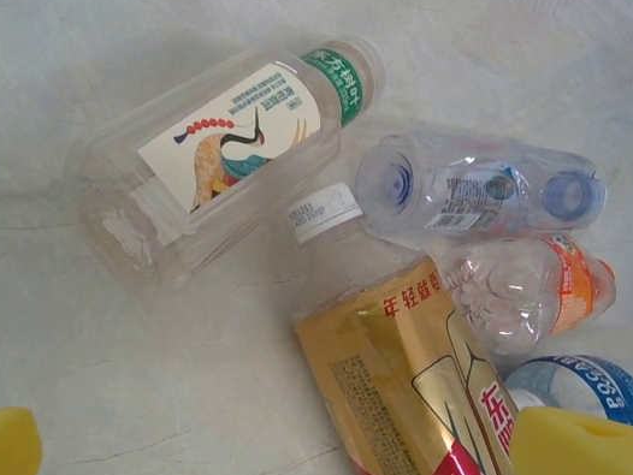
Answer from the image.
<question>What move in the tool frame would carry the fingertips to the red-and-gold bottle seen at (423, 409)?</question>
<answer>right by 54 mm; down by 53 mm; forward by 60 mm</answer>
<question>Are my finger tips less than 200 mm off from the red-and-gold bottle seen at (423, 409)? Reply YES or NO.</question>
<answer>YES</answer>
